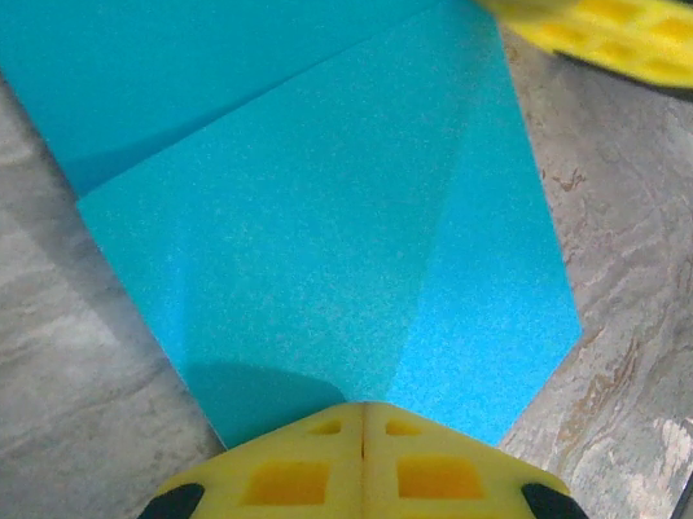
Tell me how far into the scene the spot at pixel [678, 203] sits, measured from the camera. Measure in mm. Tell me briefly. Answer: The camera sees the spot at pixel [678, 203] at a depth of 180 mm.
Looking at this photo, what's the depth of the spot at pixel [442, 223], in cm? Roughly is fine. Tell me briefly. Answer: The camera is separated from the spot at pixel [442, 223] by 10 cm.
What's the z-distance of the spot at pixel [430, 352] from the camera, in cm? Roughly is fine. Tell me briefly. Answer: The distance from the camera to the spot at pixel [430, 352] is 10 cm.
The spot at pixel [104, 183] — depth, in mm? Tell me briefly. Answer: From where the picture was taken, the spot at pixel [104, 183] is about 67 mm away.
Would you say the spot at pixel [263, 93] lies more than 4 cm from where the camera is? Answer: Yes.
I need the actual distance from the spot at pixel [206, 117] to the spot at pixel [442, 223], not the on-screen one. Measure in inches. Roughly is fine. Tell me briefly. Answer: The distance from the spot at pixel [206, 117] to the spot at pixel [442, 223] is 2 in.
